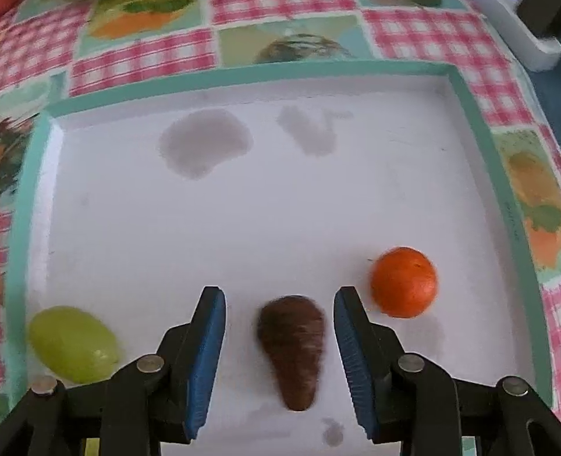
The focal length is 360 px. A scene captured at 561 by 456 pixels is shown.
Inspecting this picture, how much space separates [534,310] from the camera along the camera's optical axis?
0.531 feet

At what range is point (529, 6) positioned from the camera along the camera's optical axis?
0.714ft

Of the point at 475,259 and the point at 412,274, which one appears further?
the point at 475,259

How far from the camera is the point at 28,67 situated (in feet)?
0.796

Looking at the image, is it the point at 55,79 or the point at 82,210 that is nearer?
the point at 82,210

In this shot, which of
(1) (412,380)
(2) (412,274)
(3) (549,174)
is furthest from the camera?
(3) (549,174)

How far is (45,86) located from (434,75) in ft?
1.011

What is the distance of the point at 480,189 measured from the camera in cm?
20.4

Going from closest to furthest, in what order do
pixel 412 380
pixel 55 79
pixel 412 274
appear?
pixel 412 380, pixel 412 274, pixel 55 79

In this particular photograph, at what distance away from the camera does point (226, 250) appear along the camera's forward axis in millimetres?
194

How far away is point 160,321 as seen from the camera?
18.1 cm

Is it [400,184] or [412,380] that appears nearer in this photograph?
[412,380]

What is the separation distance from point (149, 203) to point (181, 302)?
6.3 cm

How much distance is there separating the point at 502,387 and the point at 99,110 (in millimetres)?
257

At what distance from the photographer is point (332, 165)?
0.693 ft

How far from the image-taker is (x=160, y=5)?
0.855 ft

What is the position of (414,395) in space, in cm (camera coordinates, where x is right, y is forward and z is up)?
(3.0, 7.0, -3.8)

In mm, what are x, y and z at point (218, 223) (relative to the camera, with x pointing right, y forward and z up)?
(-35, 199, 2)

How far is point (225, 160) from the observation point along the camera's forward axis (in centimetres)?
21.2

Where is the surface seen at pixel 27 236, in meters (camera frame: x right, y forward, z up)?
(-0.156, 0.180, -0.008)

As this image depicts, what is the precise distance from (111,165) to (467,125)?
0.777 ft

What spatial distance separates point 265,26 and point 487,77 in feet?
0.608

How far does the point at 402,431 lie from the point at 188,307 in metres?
0.139
